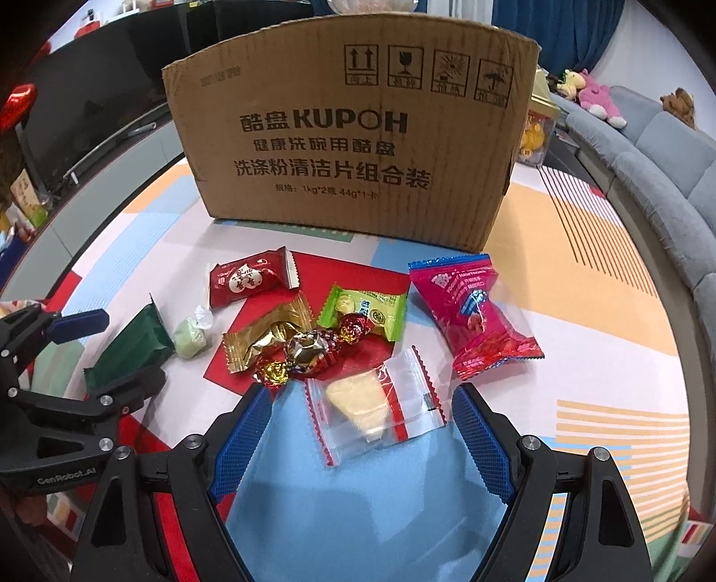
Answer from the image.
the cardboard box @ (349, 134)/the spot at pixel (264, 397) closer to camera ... The spot at pixel (264, 397)
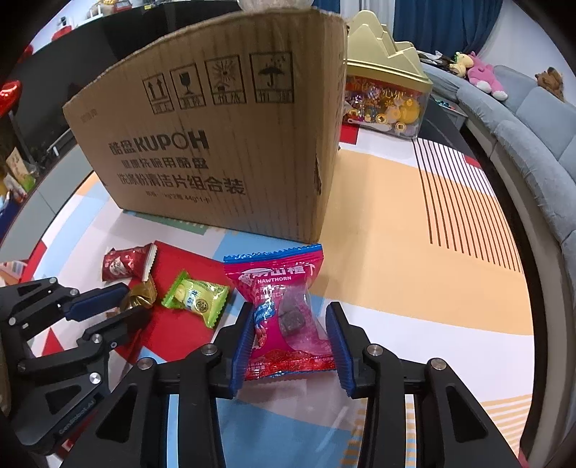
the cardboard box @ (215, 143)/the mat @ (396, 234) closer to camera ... The cardboard box
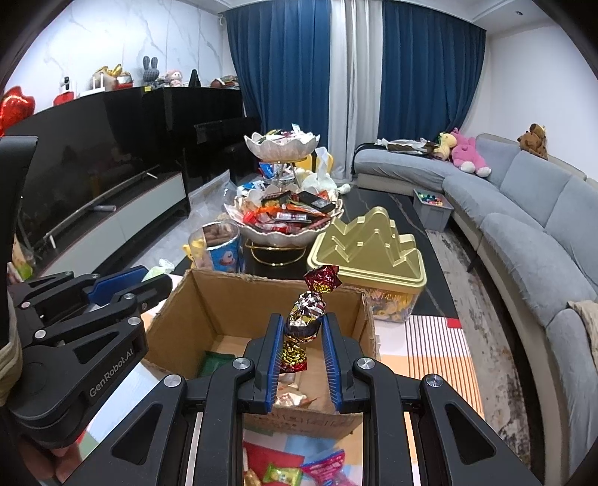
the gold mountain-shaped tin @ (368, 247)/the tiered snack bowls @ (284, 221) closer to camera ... The gold mountain-shaped tin
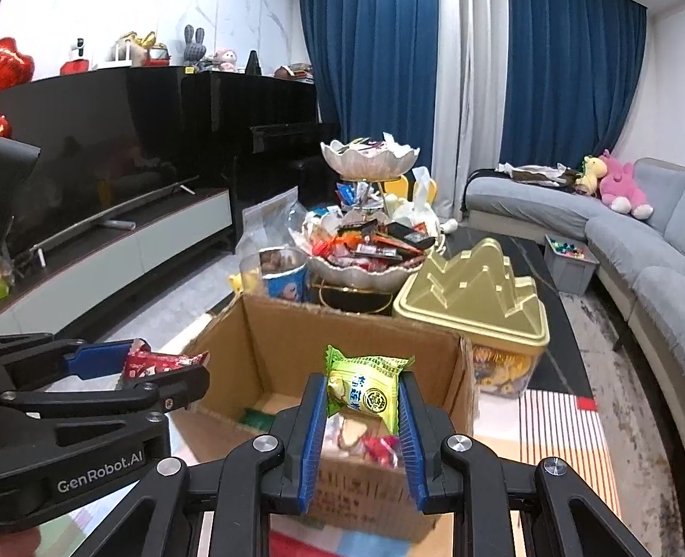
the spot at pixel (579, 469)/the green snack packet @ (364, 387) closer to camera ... The green snack packet @ (364, 387)
